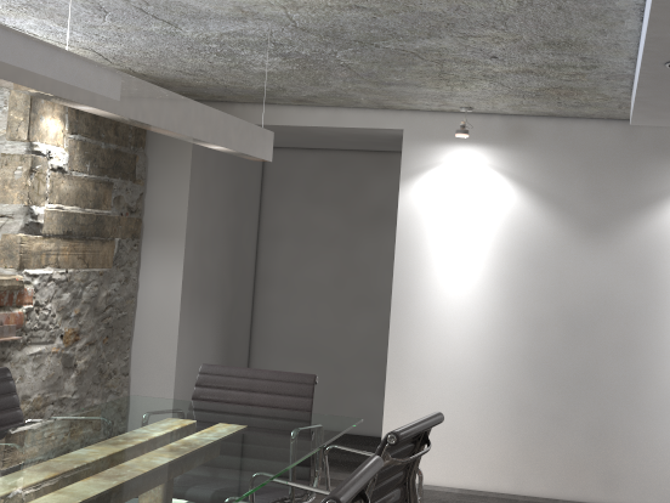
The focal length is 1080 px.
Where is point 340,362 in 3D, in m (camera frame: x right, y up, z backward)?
(0.04, -0.79, -7.73)

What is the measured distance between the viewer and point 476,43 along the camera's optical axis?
4117 mm

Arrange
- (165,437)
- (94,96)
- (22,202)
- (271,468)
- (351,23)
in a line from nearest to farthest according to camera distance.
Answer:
(94,96), (271,468), (165,437), (351,23), (22,202)

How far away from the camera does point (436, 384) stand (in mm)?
6184

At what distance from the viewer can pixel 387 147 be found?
741 centimetres

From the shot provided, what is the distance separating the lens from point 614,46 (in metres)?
3.97

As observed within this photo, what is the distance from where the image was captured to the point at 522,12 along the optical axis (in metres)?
3.54

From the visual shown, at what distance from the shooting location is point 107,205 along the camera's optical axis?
6168 mm

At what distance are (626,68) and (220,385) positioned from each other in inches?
82.4

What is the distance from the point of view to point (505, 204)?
20.0 feet

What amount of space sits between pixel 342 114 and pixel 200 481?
3.84 meters

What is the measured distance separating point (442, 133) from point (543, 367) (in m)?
1.46

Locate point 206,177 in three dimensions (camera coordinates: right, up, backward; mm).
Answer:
(-803, 464, -6839)

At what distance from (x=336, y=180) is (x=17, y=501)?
5421 millimetres

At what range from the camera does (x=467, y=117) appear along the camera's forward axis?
616 cm

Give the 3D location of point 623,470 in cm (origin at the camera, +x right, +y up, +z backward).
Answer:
(160, -122, -592)

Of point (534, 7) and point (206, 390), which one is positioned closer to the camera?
point (534, 7)

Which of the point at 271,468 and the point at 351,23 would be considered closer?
the point at 271,468

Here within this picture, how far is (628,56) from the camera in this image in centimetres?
414

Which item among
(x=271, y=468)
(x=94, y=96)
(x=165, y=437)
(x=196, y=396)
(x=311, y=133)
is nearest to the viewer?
(x=94, y=96)

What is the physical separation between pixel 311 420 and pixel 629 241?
279 cm

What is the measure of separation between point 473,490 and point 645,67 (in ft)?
10.5

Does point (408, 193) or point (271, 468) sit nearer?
point (271, 468)
